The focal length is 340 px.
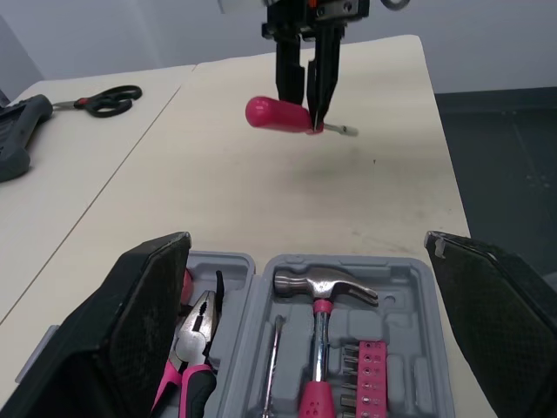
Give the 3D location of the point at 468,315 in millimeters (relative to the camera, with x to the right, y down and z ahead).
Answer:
(44, 25, 80)

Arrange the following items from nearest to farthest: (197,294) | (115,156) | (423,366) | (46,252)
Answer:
(423,366)
(197,294)
(46,252)
(115,156)

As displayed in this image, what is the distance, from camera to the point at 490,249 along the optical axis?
2.97 inches

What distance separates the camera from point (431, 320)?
21.4cm

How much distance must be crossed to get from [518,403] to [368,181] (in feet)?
0.916

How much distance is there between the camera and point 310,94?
25.5 centimetres

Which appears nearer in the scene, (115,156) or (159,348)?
(159,348)

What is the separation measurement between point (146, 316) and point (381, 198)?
277 mm

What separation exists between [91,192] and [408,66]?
17.84 inches

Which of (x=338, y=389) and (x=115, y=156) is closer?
(x=338, y=389)

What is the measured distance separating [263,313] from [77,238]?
0.250m

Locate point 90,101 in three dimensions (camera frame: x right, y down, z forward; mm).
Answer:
(-327, -186, 585)

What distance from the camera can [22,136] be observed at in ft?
1.631

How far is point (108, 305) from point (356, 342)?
0.183 meters

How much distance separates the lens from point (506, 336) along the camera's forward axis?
0.067m

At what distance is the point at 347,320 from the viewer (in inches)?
8.78

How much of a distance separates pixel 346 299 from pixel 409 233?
3.37 inches

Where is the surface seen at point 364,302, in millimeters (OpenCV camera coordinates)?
(57, 64, 235)

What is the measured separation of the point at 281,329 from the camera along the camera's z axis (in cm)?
23.1

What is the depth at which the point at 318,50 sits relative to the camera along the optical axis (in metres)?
0.239

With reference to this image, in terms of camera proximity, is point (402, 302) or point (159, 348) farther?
point (402, 302)

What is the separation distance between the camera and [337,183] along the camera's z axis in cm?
34.0

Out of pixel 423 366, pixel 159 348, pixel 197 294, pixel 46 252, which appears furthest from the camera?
pixel 46 252
